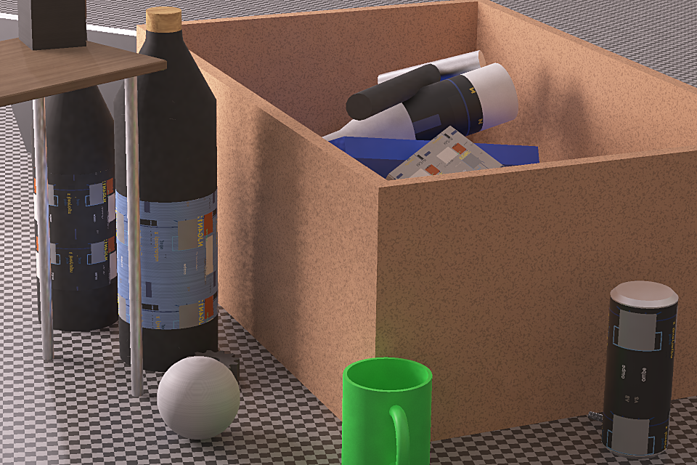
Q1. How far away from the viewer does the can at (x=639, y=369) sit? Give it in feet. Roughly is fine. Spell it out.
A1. five feet

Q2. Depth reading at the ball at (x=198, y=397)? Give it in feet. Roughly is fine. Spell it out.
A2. five feet

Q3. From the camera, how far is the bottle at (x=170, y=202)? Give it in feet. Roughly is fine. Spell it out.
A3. five feet

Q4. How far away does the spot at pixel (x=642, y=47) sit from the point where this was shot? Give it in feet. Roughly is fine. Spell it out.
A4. ten feet

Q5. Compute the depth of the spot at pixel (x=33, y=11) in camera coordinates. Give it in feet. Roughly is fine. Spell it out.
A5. five feet

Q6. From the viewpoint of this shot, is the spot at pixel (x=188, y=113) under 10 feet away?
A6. yes

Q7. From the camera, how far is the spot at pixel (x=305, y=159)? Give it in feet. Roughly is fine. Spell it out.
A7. five feet

